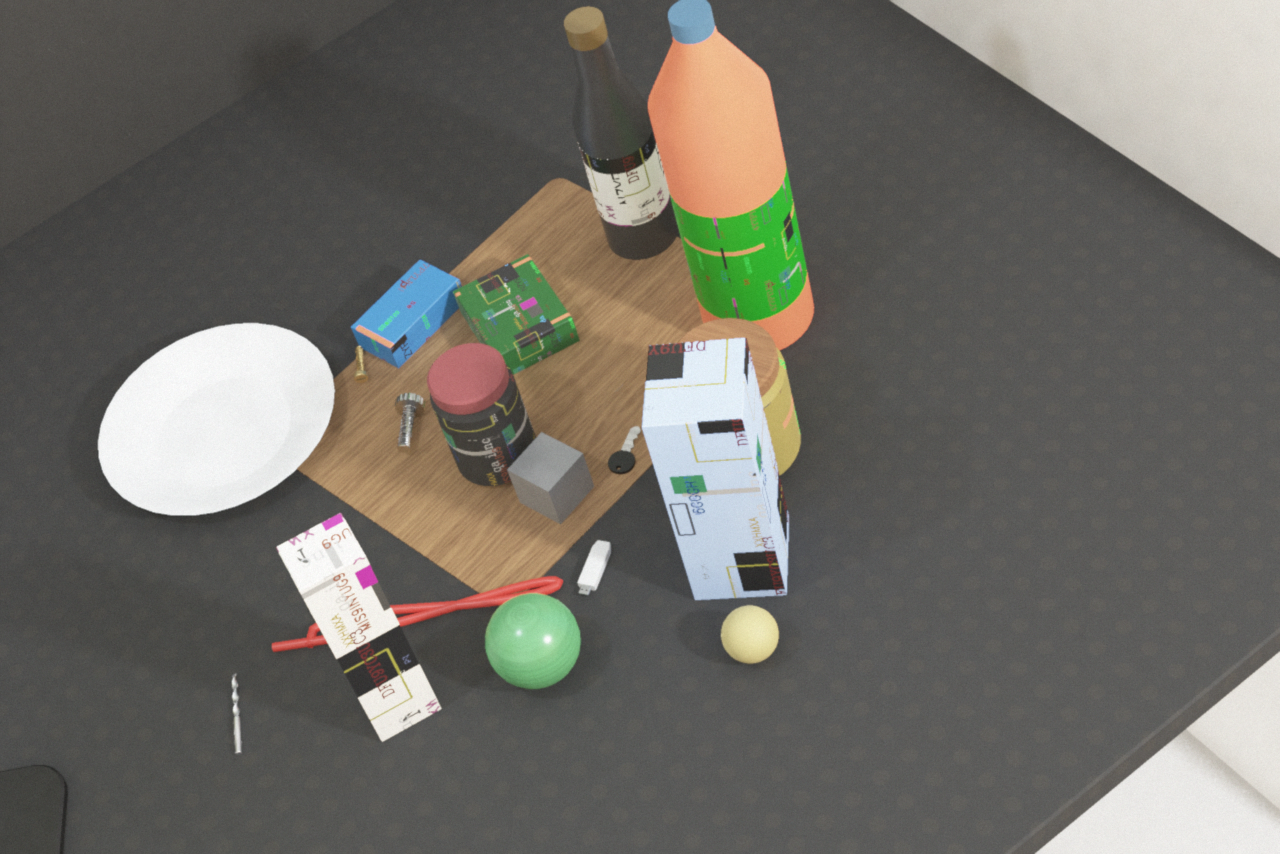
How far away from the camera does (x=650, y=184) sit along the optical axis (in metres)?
1.74

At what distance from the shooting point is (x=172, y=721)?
5.240 feet

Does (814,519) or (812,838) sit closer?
(812,838)

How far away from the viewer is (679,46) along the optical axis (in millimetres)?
1507

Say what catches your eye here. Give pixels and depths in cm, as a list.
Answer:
- bolt (360, 372): 176.2 cm

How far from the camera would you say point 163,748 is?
5.195ft

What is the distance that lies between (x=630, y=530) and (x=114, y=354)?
1.664 ft

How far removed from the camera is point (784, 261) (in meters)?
1.64

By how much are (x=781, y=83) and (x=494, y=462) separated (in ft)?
1.54

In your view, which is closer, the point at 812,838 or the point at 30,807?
the point at 812,838

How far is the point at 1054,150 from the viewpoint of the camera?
1784 millimetres

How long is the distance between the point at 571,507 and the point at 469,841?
0.28 m

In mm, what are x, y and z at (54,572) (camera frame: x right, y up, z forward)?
(-455, -113, 1709)

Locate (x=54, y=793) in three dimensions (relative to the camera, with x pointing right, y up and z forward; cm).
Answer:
(-41.7, -26.1, 156.5)

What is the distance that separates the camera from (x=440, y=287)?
1.78 metres

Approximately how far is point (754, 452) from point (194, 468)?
0.52 metres

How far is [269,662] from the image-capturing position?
1.61m
